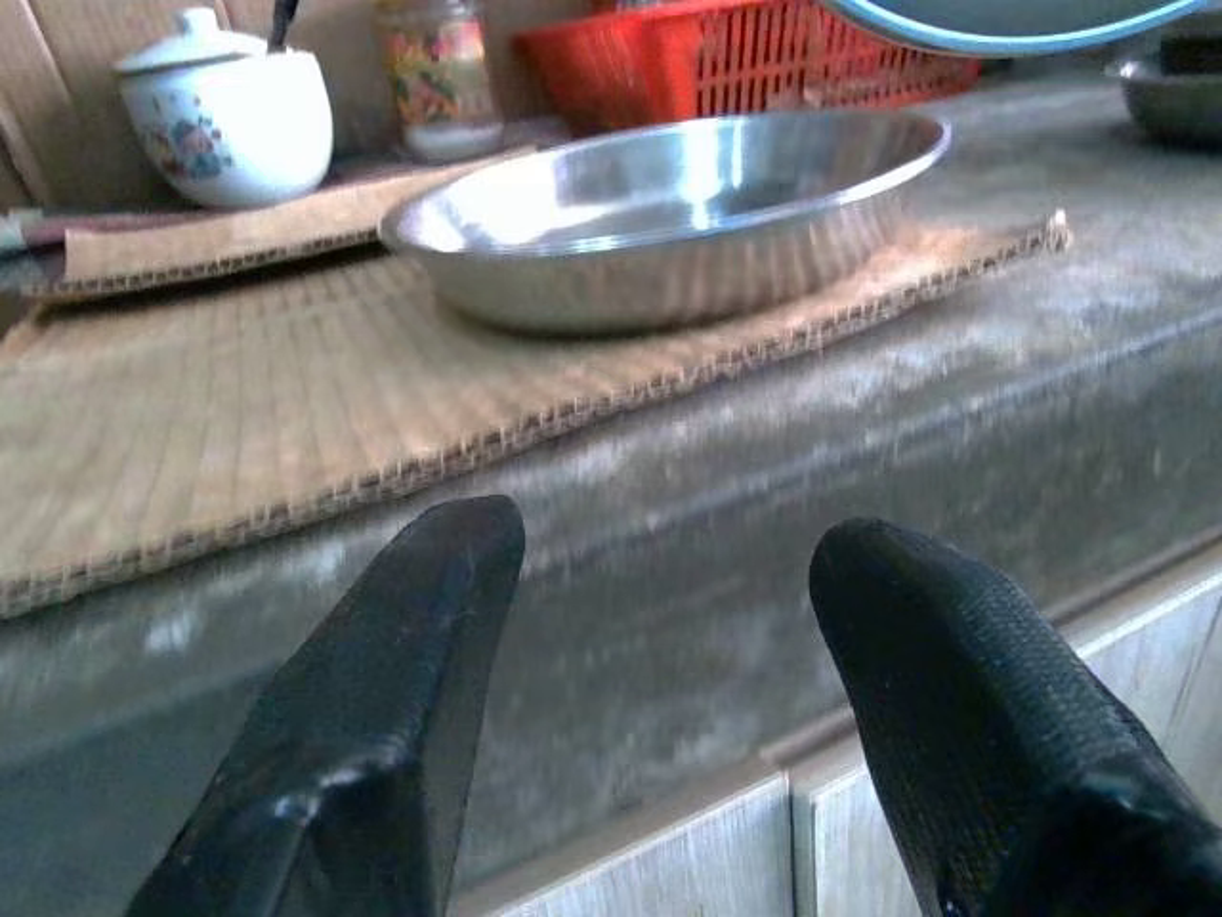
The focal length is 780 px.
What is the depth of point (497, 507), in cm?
10.4
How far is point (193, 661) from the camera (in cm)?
12.3
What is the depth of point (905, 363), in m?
0.176
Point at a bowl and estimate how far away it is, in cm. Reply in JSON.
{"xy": [753, 191], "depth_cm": 27.4}
